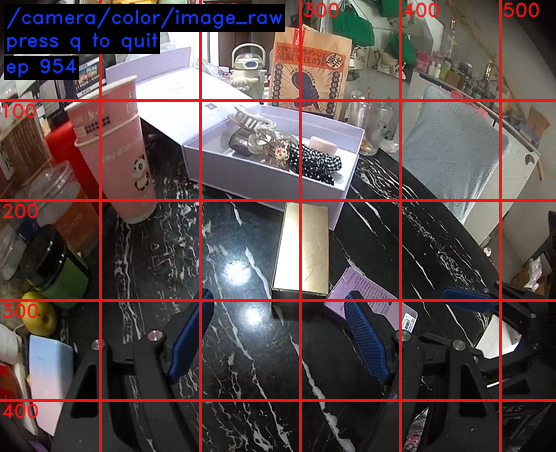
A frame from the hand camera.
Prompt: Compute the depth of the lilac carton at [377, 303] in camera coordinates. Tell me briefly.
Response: Its depth is about 17.5 centimeters.

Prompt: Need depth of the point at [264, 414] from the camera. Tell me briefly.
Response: Roughly 12.4 centimeters.

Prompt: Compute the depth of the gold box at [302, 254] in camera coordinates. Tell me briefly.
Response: Its depth is about 17.5 centimeters.

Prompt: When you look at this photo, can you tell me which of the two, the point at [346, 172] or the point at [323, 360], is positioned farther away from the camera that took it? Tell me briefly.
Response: The point at [346, 172] is the farther one.

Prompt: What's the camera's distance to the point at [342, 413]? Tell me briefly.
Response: It's 12.4 centimeters away.

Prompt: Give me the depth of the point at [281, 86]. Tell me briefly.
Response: 35.6 centimeters, roughly.

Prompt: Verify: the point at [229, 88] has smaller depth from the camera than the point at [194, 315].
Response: nope

